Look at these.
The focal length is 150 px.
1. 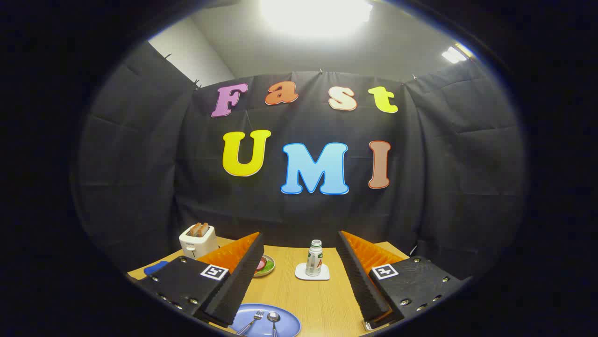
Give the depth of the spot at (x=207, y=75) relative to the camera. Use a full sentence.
From the viewpoint of this photo, the spot at (x=207, y=75) is 114.5 centimeters away.
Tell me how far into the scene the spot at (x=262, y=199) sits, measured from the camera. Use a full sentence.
As far as I can tell, the spot at (x=262, y=199) is 72.5 centimeters from the camera.
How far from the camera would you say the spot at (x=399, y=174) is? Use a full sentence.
The distance from the camera to the spot at (x=399, y=174) is 72.3 centimeters.
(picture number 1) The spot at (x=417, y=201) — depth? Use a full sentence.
The camera is separated from the spot at (x=417, y=201) by 69.0 centimeters.
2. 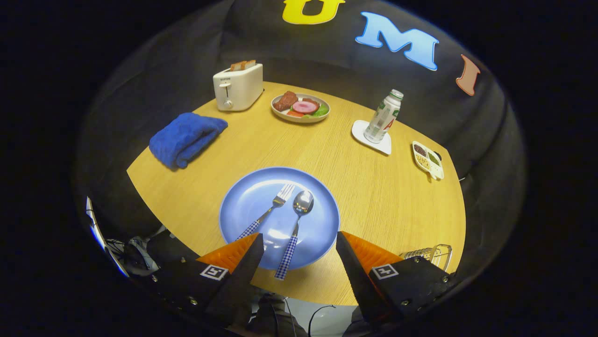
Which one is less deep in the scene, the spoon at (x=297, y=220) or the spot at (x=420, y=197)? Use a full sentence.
Of the spoon at (x=297, y=220) and the spot at (x=420, y=197), the shallower in depth is the spoon at (x=297, y=220).
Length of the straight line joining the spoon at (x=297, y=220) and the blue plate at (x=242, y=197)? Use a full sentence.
The direct distance between the spoon at (x=297, y=220) and the blue plate at (x=242, y=197) works out to 10.4 centimeters.
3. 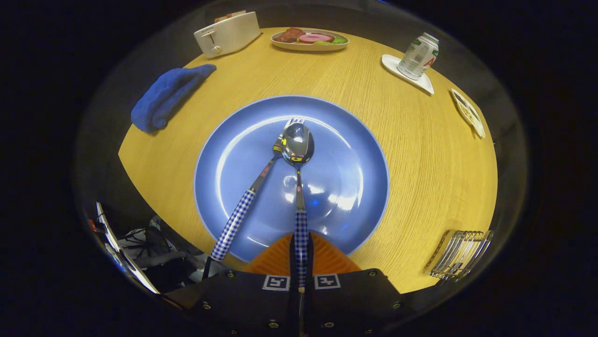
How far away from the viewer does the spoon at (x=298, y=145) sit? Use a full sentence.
Relative to the camera, the spoon at (x=298, y=145) sits at a depth of 14.6 centimeters.
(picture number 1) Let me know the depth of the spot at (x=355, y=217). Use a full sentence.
Relative to the camera, the spot at (x=355, y=217) sits at a depth of 71.5 centimeters.
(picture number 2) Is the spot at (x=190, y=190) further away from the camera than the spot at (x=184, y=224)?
yes
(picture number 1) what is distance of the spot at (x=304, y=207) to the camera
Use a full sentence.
Seen from the camera, the spot at (x=304, y=207) lies at a depth of 72.0 centimeters.
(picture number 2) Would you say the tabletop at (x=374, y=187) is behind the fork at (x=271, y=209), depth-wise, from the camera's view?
yes
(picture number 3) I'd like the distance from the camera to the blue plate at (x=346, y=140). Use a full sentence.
The camera is separated from the blue plate at (x=346, y=140) by 15.7 centimeters.
